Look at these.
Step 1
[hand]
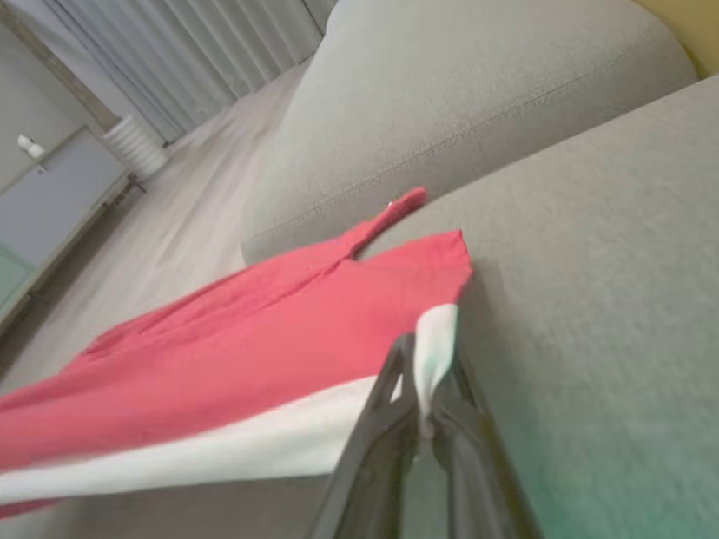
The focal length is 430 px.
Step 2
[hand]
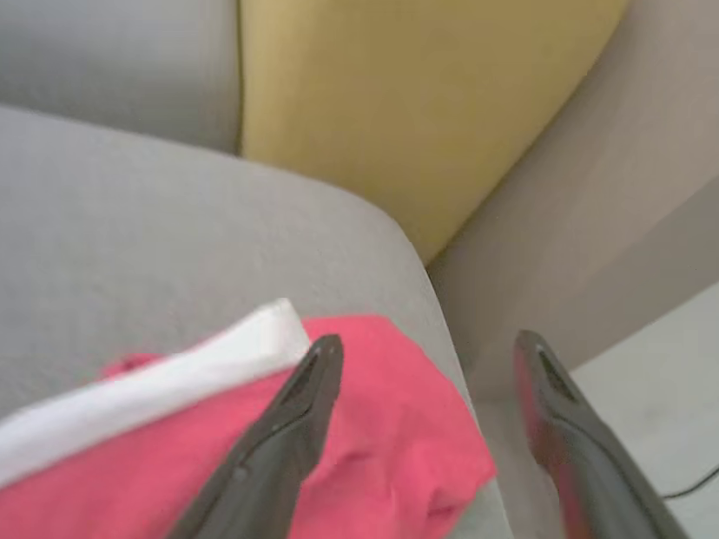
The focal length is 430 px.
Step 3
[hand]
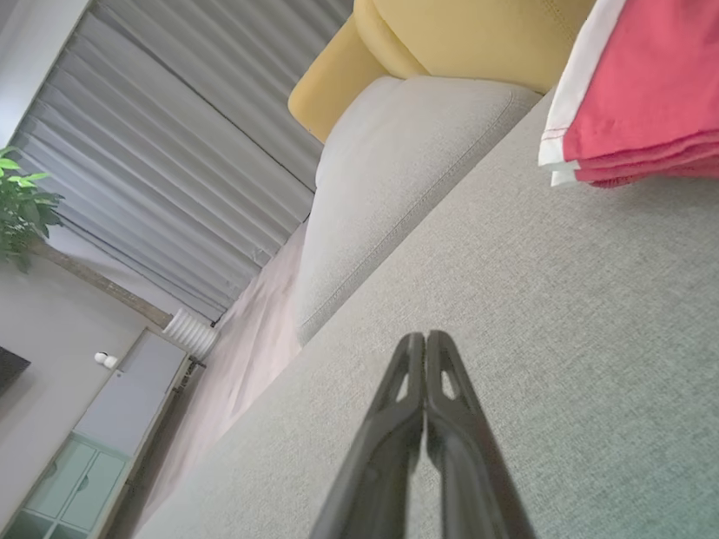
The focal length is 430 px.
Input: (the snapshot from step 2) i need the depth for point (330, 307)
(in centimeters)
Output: I'd estimate 31.4 cm.
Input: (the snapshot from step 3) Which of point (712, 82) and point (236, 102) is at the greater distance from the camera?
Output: Point (236, 102) is further.
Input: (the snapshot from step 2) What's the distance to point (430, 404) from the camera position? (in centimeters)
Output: 25.6 cm from the camera.
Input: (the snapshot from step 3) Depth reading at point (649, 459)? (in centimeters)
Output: Close to 12.9 cm.
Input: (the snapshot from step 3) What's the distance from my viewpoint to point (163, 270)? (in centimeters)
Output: 420.1 cm from the camera.
